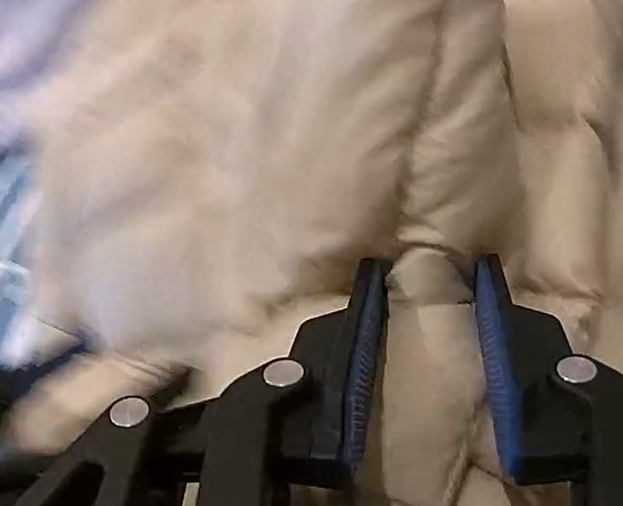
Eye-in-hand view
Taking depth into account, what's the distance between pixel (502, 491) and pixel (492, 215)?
0.061 metres
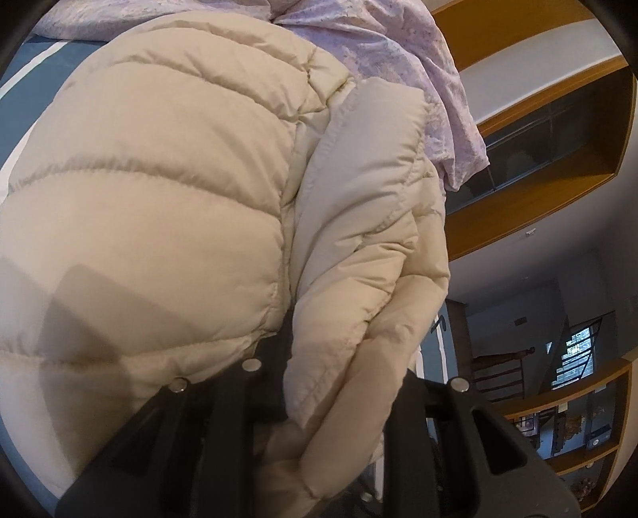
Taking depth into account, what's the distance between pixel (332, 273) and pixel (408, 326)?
0.034 metres
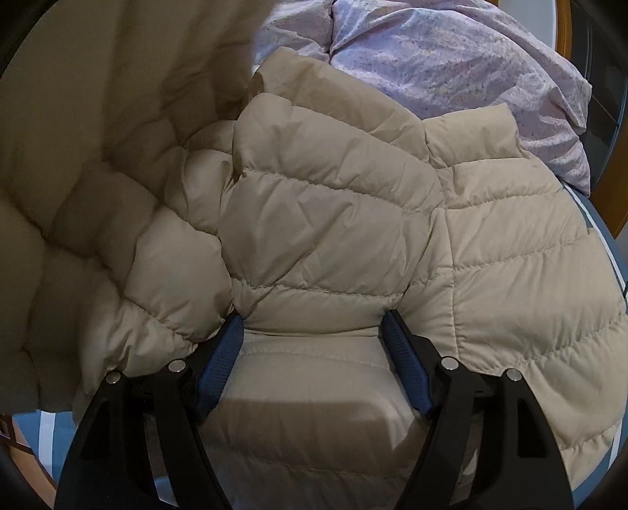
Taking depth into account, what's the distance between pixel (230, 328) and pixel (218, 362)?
0.020 metres
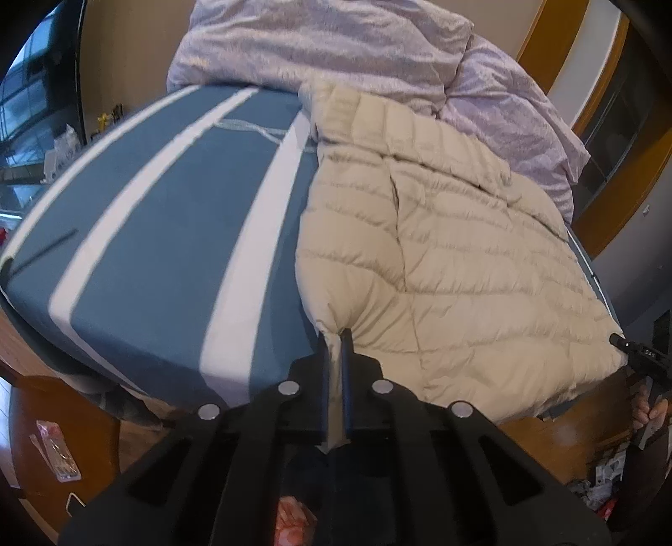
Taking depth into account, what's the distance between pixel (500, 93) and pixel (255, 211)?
0.631 metres
